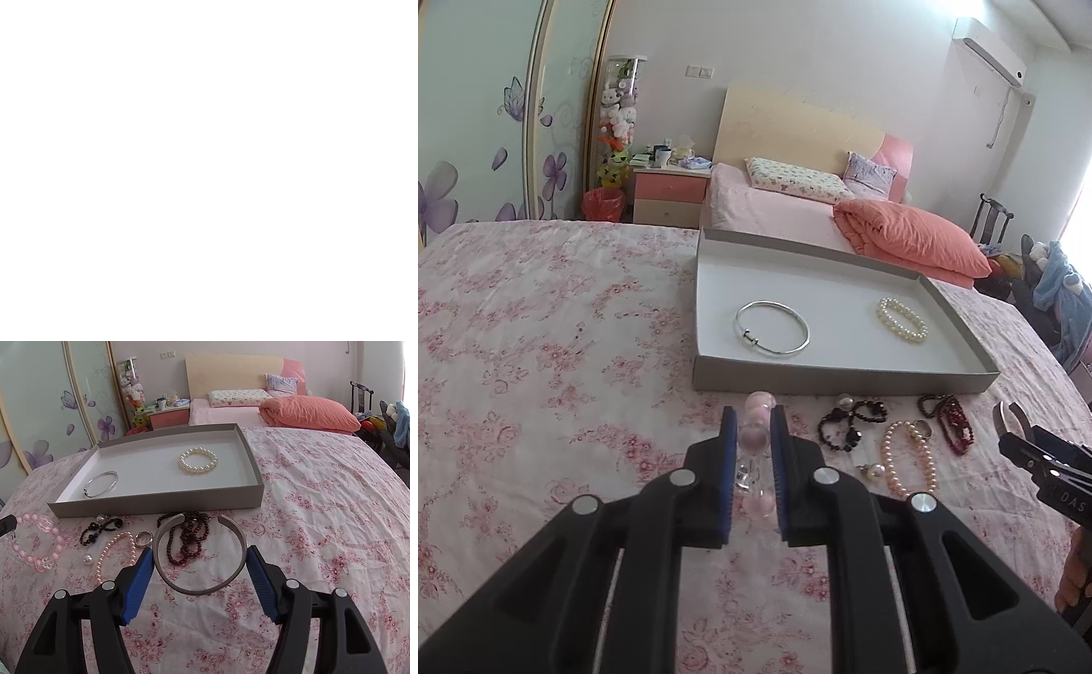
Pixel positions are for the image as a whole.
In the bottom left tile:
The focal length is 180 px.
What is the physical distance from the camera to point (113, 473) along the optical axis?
293mm

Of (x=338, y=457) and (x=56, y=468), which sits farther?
(x=56, y=468)

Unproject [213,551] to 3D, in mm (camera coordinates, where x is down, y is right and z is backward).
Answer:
(43, 9, -171)

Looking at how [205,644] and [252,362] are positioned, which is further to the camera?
[252,362]

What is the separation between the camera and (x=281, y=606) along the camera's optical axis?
2.53 inches

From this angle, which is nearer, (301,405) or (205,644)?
(205,644)

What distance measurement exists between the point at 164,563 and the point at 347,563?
0.19 metres

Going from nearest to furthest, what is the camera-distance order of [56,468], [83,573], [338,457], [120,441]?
1. [83,573]
2. [338,457]
3. [120,441]
4. [56,468]

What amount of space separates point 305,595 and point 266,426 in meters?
1.30

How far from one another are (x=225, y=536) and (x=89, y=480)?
28.1 centimetres

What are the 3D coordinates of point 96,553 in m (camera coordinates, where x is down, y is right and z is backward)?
(0.055, -0.126, -0.177)

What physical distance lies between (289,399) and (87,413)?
64.71 inches

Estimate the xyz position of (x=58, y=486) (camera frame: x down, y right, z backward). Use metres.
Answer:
(-0.034, -0.256, -0.230)

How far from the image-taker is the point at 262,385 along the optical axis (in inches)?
65.36

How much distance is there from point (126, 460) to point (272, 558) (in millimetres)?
309

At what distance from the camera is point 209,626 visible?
120 millimetres

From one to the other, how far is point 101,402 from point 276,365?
201.0cm

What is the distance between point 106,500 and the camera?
0.632 ft

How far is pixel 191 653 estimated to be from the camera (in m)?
0.10

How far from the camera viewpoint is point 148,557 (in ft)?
0.34

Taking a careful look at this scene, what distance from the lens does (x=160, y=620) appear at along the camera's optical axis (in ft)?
0.41

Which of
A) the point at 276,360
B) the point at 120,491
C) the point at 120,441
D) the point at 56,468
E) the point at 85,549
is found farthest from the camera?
the point at 276,360

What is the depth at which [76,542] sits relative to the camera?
190 millimetres
